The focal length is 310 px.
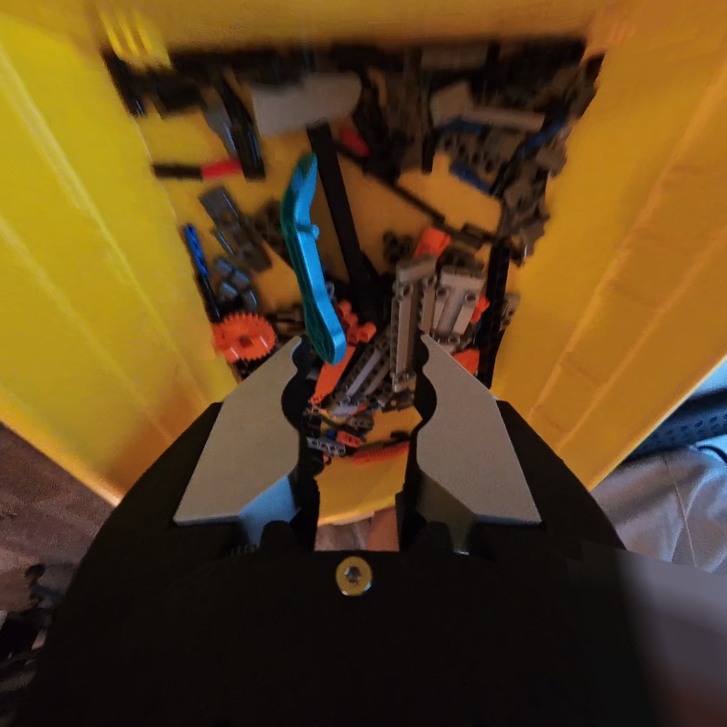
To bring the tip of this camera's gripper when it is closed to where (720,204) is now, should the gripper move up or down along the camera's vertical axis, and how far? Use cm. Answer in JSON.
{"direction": "up", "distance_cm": 4.0}

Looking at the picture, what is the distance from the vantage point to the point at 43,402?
66 mm

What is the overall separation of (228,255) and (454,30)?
121 mm

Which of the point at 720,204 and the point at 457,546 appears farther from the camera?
the point at 720,204

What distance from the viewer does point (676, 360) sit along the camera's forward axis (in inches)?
5.06

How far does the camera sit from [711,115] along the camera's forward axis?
10.1 centimetres

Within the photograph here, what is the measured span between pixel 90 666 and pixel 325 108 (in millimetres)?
156

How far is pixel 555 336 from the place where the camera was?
0.597ft

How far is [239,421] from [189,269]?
91mm

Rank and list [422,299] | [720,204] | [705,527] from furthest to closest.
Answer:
1. [705,527]
2. [422,299]
3. [720,204]

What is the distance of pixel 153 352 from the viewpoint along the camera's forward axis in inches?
4.17

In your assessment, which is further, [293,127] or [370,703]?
[293,127]

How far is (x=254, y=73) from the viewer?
103mm

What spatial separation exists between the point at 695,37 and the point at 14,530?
2.312 m

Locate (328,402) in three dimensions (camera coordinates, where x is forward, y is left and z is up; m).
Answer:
(0.230, 0.026, -0.030)

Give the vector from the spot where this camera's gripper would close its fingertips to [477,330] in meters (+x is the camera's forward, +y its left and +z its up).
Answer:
(0.059, -0.080, 0.008)

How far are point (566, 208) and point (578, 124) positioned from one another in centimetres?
3.5

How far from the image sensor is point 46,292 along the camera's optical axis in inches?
2.71

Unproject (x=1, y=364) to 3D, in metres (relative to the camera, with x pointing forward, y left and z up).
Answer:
(0.059, 0.070, 0.000)

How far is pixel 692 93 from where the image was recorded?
104mm

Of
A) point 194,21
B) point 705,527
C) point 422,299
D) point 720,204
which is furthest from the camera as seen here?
point 705,527

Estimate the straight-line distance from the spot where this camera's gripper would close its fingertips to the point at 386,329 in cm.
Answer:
3.3

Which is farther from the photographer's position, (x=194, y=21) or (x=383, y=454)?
(x=383, y=454)

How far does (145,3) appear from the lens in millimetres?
72

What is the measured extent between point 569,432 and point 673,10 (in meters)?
0.185

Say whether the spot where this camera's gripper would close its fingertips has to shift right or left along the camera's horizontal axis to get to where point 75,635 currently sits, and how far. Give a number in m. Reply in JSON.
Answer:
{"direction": "left", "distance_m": 0.044}

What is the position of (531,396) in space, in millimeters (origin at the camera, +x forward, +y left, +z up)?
(214, -118, -23)
